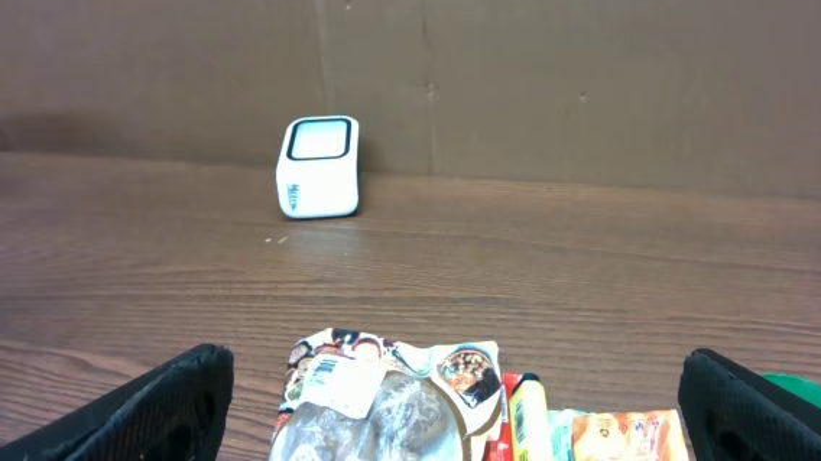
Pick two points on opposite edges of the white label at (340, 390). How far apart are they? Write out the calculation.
True size ≈ 3.3 cm
Edges: (335, 410), (350, 358)
Apparent size = √((350 − 335)² + (410 − 358)²) = 54 px
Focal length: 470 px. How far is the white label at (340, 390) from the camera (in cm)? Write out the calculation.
Depth = focal length × true size / apparent size = 470 × 3.3 / 54 = 28.7 cm
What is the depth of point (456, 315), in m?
0.388
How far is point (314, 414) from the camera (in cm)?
26.6
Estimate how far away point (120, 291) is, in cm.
42.6
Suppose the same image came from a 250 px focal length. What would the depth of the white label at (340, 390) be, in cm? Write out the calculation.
Depth = focal length × true size / apparent size = 250 × 3.3 / 54 = 15.3 cm
